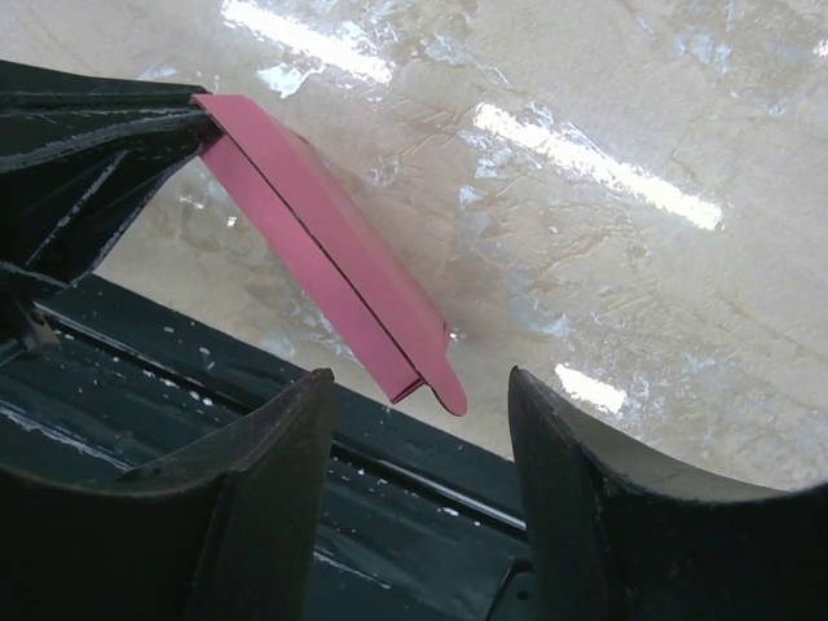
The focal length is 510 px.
remaining stroke from the fingertips to the red packet near (265, 167): 7.5 cm
side shift to align with the red packet near (265, 167): Left 5.5 cm
